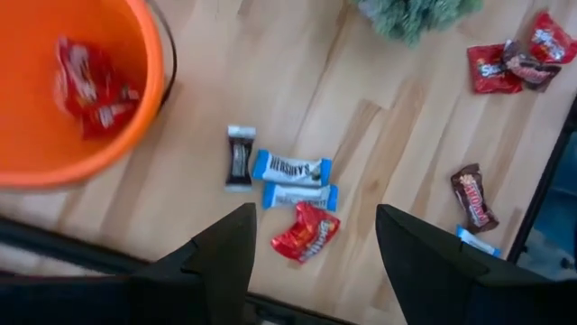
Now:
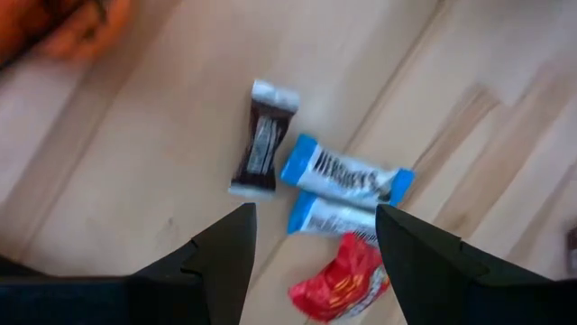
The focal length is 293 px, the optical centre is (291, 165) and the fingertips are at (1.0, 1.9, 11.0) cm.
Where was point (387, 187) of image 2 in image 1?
[316, 171]
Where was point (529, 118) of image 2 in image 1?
[403, 113]
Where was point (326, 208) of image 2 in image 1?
[283, 190]
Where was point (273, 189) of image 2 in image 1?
[250, 183]
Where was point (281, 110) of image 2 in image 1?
[247, 139]
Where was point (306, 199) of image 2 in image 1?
[270, 187]
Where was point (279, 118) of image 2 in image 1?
[245, 143]
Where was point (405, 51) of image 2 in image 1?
[313, 90]
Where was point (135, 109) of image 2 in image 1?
[167, 155]
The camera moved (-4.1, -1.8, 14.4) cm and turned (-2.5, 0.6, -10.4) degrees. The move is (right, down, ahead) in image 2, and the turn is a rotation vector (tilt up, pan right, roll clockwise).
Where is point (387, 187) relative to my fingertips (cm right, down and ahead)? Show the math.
Match in image 1: (316, 171)
Lens distortion: small
Corrected for the turn = (316, 171) rotated by (2.5, -0.6, 10.4) degrees = (313, 162)
Parallax in x = 313 - 387 = -74 px
Pixels from centre = 313 - 291 = 22 px
Depth = (focal length · move right - pixels from centre · move ahead) / parallax = (293 · (-4.1) - 22 · 14.4) / (-74) = (-1201.3 - 316.8) / (-74) = -1518.1 / (-74) = 20.5 cm
Right of the camera = (x - centre x) · depth / focal length = (387 - 291) · 20.5 / 293 = 6.7 cm
Down from the camera = (y - centre y) · depth / focal length = (187 - 165) · 20.5 / 293 = 1.5 cm
Offset = (right, down, depth) - fingertips = (6.7, 1.5, 20.5) - (1.0, 1.9, 11.0) = (5.7, -0.4, 9.5) cm
Between the fingers? no
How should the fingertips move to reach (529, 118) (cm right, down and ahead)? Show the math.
Match in image 1: (403, 113)
Lens distortion: small
Corrected for the turn = (403, 113) rotated by (2.5, -0.6, 10.4) degrees = (409, 121)
Parallax in x = 409 - 529 = -120 px
Pixels from centre = 409 - 291 = 118 px
Depth = (focal length · move right - pixels from centre · move ahead) / parallax = (293 · (-4.1) - 118 · 14.4) / (-120) = (-1201.3 - 1699.2) / (-120) = -2900.5 / (-120) = 24.2 cm
Right of the camera ≈ 20.0 cm
Down from the camera ≈ -3.9 cm
Offset = (right, down, depth) - fingertips = (20.0, -3.9, 24.2) - (1.0, 1.9, 11.0) = (19.0, -5.8, 13.2) cm
Between the fingers? no
